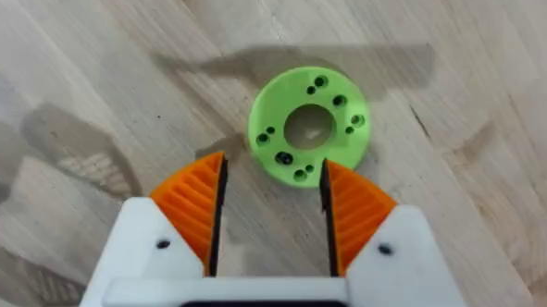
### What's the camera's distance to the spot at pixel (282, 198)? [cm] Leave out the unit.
27.1

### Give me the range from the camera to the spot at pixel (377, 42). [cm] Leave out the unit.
25.0

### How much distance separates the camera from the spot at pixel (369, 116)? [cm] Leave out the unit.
26.1

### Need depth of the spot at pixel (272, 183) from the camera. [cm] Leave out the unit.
26.8

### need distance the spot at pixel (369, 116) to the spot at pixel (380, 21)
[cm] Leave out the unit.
6.9

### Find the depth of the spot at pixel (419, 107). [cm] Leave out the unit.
26.1

